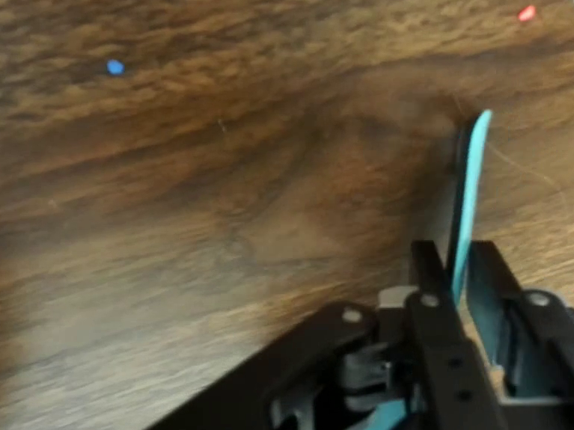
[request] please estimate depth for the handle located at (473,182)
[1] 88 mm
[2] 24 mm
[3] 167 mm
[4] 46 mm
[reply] [3]
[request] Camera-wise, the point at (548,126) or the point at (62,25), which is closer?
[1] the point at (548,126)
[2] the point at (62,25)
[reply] [2]
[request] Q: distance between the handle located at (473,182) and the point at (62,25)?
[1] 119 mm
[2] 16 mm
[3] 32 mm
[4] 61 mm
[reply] [1]
